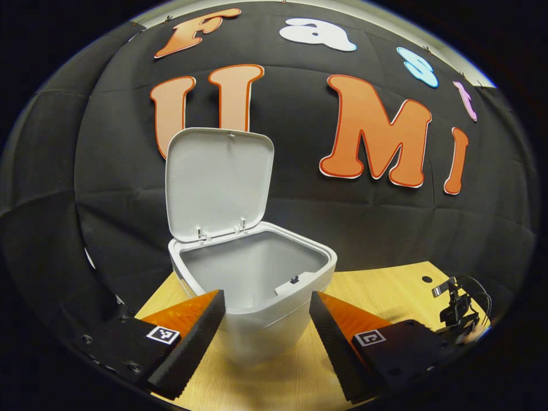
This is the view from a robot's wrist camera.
Input: In this picture, how far from the camera is the wooden counter at (393, 290)?
Output: Roughly 20.4 inches.
Input: What margin of depth does the spot at (342, 286) have over the spot at (221, 283)?
Output: 7.5 inches farther.
Input: Estimate the distance between the camera and the white garbage bin at (252, 297).
Output: About 18.3 inches from the camera.
Input: How far are the spot at (342, 286) and the wooden counter at (393, 290) from each other?
Output: Somewhere around 8.6 inches.
